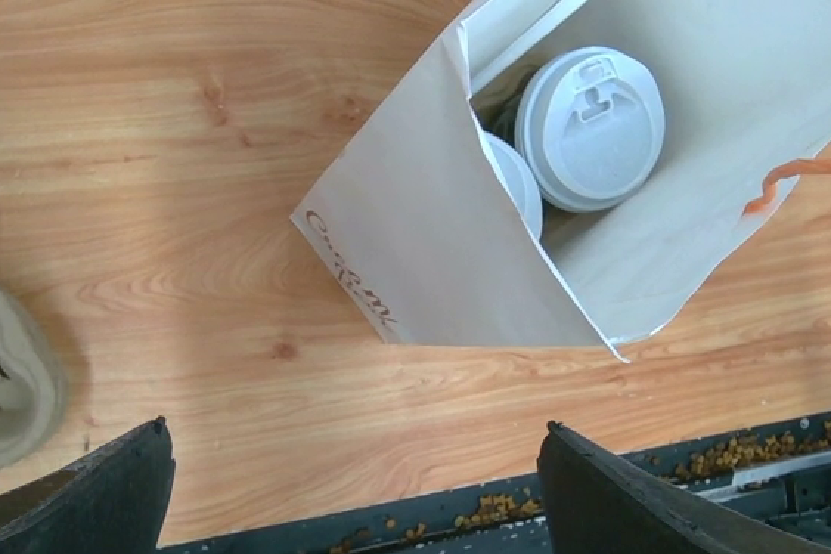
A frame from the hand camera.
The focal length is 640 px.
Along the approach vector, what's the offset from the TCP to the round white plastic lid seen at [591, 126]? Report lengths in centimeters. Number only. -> 24.5
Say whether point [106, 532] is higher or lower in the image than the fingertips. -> lower
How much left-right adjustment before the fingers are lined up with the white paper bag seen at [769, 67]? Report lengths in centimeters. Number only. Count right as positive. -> +20.4
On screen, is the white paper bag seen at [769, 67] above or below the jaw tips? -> above
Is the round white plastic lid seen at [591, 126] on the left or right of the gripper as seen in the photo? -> right
